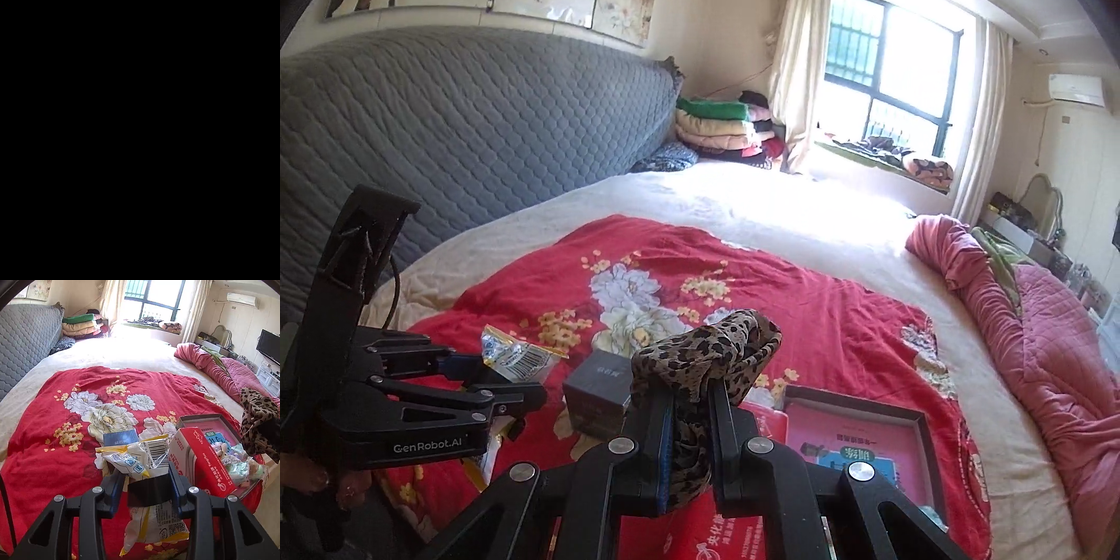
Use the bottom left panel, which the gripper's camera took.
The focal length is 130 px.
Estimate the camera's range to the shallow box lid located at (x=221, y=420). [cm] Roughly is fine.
47 centimeters
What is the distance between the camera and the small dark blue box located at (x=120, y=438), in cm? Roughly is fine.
28 centimeters
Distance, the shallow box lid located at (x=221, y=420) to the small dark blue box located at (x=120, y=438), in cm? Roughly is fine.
42 centimeters
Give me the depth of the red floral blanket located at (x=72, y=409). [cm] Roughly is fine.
41 centimeters
